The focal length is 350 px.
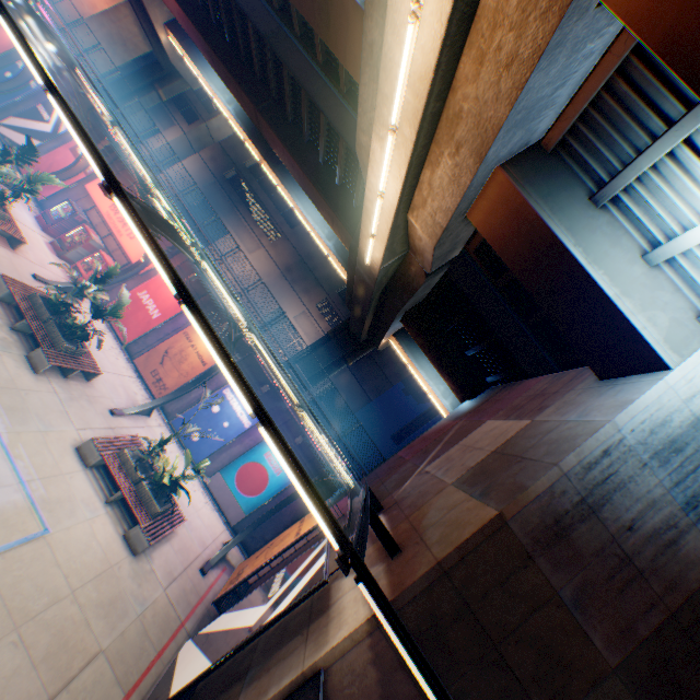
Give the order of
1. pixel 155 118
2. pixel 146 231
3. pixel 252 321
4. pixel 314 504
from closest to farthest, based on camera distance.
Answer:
pixel 314 504
pixel 146 231
pixel 252 321
pixel 155 118

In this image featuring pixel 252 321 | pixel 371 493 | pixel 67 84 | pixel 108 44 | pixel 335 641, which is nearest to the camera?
pixel 335 641

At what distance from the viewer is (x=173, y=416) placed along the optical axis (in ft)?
60.4

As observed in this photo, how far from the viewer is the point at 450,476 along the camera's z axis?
33.3 feet

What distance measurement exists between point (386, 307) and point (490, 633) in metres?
14.8

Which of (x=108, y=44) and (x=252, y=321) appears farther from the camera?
(x=108, y=44)

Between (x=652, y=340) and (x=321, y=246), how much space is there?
73.7ft

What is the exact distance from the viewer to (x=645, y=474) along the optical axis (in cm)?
696

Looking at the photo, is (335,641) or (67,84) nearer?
(335,641)

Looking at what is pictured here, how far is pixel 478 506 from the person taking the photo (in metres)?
7.40

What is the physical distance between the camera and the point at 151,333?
19250 mm

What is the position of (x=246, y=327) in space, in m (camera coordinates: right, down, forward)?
(-2.57, -0.56, 8.71)

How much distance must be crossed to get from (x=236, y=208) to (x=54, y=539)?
41.9 metres

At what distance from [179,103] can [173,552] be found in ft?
181

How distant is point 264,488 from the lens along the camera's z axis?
58.2ft

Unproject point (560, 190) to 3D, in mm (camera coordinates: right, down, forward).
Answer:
(4930, -3726, 8195)

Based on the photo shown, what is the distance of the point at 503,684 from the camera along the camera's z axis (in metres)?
6.17

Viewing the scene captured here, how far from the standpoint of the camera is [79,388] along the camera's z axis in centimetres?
1338

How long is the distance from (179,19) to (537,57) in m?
30.2

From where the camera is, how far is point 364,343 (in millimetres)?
29156

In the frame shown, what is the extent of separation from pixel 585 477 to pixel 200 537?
14420 mm

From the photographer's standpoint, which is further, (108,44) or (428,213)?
(108,44)

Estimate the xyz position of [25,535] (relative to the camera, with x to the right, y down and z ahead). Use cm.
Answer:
(-755, 432, 815)
